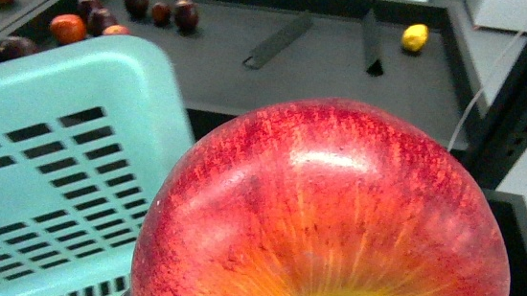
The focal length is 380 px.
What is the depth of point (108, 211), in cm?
30.3
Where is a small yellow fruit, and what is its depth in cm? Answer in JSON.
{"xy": [414, 36], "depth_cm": 108.7}
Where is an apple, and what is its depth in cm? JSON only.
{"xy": [323, 271], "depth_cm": 6.4}
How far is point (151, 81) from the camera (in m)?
0.197
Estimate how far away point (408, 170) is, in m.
0.064
